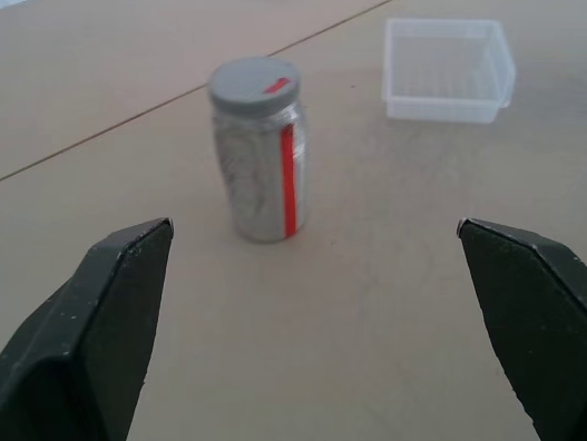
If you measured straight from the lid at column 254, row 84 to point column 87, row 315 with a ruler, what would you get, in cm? The distance is about 18.9 cm.
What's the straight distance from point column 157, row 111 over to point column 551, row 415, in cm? Around 38.1 cm, point to point.
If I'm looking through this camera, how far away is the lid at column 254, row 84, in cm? Around 23.0 cm.
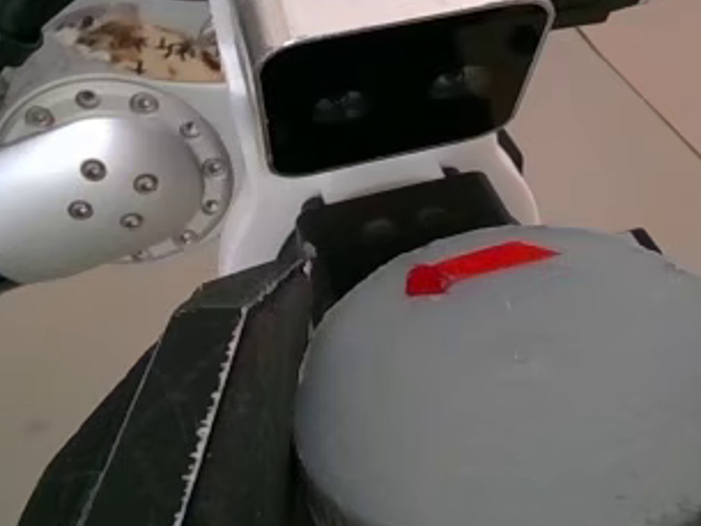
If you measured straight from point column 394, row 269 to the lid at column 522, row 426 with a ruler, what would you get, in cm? The distance is about 3.3 cm.
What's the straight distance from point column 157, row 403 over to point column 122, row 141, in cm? Around 15.2 cm, point to point.
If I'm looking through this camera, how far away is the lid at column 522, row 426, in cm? Around 8.2 cm.
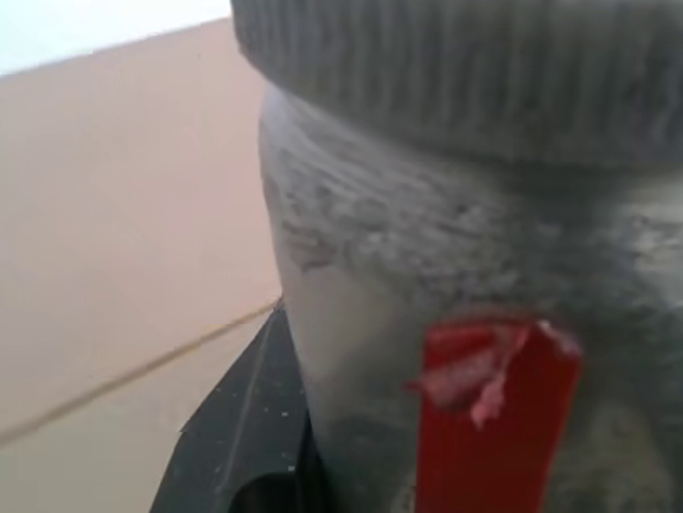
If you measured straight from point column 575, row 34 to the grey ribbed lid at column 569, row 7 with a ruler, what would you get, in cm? The distance is about 0.2 cm.
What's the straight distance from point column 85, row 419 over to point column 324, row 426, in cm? Around 23.5 cm, point to point.
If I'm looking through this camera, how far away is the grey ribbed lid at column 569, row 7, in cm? Around 4.2 cm.
